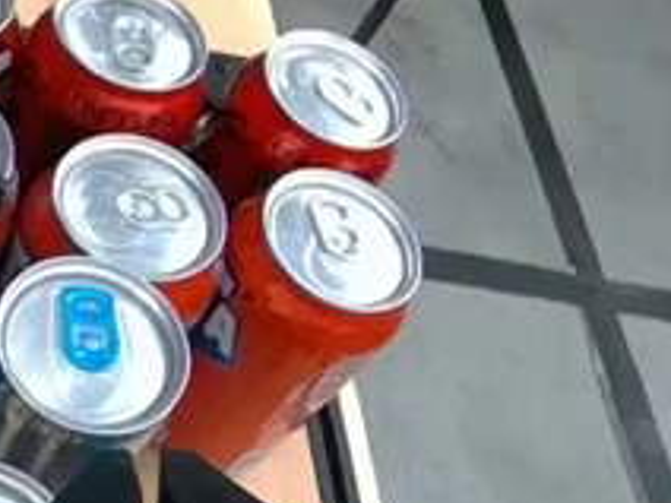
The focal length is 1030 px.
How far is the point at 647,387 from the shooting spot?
1931 mm

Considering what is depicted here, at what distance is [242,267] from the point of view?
0.322 m

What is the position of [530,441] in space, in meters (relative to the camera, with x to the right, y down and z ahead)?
(0.294, 0.302, 1.733)

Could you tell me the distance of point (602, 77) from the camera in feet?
8.049

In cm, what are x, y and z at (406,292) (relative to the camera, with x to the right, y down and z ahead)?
(2.0, 1.3, 33.2)

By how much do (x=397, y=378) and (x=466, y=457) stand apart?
0.515 ft

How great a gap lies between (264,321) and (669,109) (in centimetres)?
230.6

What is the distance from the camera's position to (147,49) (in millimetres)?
348

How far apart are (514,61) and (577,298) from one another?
59.6 cm

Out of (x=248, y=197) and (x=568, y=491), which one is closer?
(x=248, y=197)

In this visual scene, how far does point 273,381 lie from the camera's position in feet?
1.115

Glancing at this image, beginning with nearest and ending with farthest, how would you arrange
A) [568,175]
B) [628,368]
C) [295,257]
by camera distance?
[295,257] → [628,368] → [568,175]

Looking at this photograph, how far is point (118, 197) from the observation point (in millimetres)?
304

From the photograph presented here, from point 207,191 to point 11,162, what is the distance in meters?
0.063

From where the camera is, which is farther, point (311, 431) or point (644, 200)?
point (644, 200)

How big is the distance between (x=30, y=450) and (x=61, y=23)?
0.158m

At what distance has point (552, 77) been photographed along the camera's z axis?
2.369 metres

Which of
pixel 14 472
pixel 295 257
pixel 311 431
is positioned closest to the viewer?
pixel 14 472

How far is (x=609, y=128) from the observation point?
235.0cm

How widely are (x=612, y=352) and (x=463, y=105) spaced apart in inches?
22.10

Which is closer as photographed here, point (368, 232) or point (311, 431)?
point (368, 232)

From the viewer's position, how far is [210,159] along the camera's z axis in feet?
1.231

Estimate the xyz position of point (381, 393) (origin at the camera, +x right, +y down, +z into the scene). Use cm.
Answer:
(6.4, 22.0, 164.2)
